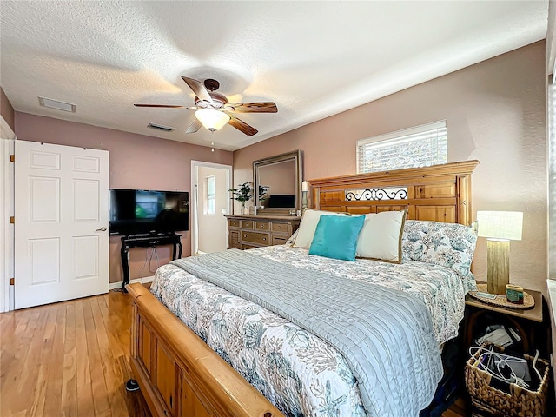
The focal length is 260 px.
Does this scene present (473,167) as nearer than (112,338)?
Yes

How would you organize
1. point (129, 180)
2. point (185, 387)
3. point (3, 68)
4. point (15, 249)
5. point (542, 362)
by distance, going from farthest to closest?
point (129, 180) → point (15, 249) → point (3, 68) → point (542, 362) → point (185, 387)

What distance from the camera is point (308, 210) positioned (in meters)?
2.98

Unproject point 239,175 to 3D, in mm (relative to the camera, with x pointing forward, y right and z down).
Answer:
(5332, -800, -692)

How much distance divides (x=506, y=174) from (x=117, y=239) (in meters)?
4.92

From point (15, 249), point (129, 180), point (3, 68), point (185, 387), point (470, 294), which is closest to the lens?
point (185, 387)

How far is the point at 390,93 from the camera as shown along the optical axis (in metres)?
2.81

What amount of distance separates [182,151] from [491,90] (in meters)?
4.49

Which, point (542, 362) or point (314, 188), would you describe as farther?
point (314, 188)

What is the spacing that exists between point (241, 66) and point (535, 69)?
2330 mm

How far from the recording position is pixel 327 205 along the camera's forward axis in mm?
3367

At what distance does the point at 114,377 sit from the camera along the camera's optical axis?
1.96 meters

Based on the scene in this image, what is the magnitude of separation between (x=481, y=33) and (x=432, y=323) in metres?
2.11

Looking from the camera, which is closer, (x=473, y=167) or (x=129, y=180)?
(x=473, y=167)

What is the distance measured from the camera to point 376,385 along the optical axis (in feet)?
2.76

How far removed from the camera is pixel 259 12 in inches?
66.9

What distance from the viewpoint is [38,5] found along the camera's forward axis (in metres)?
1.63

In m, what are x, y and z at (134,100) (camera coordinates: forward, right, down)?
(3.01, -1.68, -1.27)

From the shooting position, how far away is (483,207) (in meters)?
2.18

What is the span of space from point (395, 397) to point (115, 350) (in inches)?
95.6

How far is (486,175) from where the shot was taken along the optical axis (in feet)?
7.12

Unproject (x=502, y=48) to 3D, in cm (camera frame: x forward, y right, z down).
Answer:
(205, 179, -127)

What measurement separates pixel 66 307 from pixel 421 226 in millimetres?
4307
